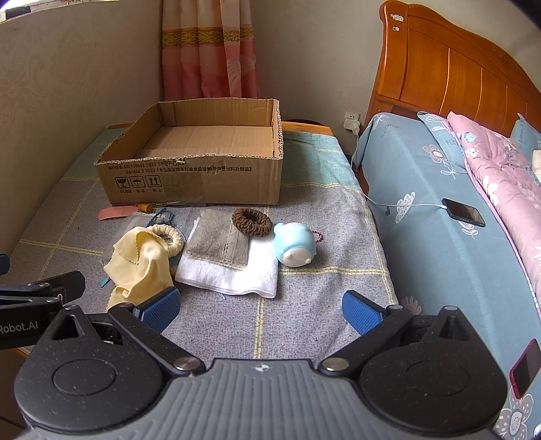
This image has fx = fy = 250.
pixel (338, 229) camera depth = 32.1 cm
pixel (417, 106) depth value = 94.3 cm
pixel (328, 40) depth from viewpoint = 93.8 cm
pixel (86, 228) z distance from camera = 30.3 cm
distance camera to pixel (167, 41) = 65.8 cm
